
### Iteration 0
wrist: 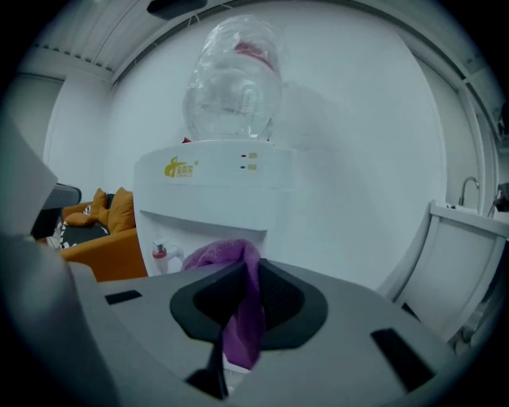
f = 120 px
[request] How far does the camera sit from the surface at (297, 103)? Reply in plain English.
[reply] Estimated at 16.2 inches.

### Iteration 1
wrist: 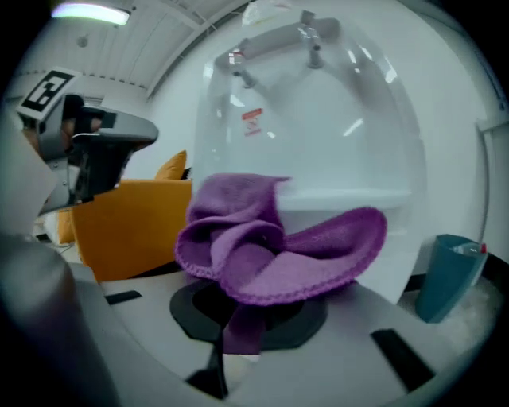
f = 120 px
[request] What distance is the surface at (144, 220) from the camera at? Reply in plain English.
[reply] Close to 15.3 inches.
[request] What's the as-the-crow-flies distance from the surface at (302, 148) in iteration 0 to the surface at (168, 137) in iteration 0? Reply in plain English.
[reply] About 30.9 inches, straight-line.
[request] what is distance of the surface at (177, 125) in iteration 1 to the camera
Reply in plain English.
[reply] That's 38.4 inches.
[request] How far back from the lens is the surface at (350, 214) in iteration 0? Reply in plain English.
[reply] Close to 15.3 inches.
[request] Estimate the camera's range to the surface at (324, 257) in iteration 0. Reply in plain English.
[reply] I'd estimate 16.0 inches.
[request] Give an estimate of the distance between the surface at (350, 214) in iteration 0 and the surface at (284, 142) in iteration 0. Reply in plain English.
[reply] Around 15.1 inches.
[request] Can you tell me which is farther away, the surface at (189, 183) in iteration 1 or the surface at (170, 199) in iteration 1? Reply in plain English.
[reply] It's the surface at (189, 183) in iteration 1.
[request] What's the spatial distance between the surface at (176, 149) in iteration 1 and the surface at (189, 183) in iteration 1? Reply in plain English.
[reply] Looks like 28.6 inches.
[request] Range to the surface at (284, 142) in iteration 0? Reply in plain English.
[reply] Looks like 17.5 inches.
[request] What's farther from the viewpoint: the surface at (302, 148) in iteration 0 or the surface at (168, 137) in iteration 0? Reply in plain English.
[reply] It's the surface at (168, 137) in iteration 0.
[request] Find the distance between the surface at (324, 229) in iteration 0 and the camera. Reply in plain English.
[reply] Somewhere near 16.3 inches.
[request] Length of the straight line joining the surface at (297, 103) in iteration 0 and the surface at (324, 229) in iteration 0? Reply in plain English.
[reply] Looks like 21.2 inches.
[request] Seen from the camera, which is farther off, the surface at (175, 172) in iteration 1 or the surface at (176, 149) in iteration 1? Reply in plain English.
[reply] The surface at (176, 149) in iteration 1 is further.
